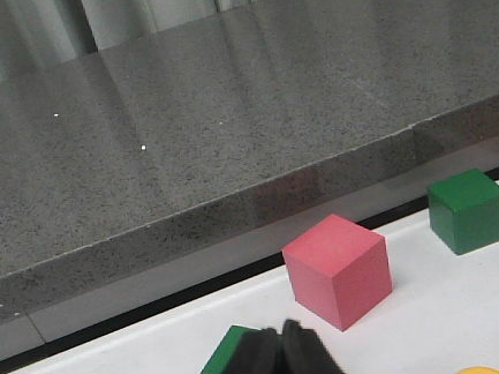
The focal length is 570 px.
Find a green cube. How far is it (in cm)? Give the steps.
Location: (467, 204)
Edges: (456, 176), (482, 246)
Apparent size = √((482 − 456)² + (246 − 176)²) = 75 px
Actual size ≈ 6.5 cm
Distance from the camera = focal length × actual size ÷ apparent size = 570 × 6.5 ÷ 75 = 49.4 cm
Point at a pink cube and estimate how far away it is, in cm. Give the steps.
Location: (337, 262)
Edges: (309, 230), (371, 307)
Apparent size = √((371 − 309)² + (307 − 230)²) = 99 px
Actual size ≈ 8.1 cm
Distance from the camera = focal length × actual size ÷ apparent size = 570 × 8.1 ÷ 99 = 46.6 cm
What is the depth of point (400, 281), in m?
0.489
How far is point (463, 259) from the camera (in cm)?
49.2
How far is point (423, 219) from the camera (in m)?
0.549
